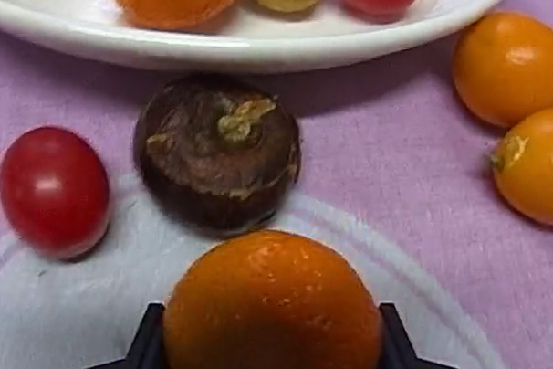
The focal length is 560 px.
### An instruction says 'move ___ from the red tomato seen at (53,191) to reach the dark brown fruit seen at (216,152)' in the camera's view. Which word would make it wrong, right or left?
left

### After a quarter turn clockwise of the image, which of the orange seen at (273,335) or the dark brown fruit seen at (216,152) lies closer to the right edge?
the dark brown fruit

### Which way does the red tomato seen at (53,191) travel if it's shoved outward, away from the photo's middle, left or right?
left

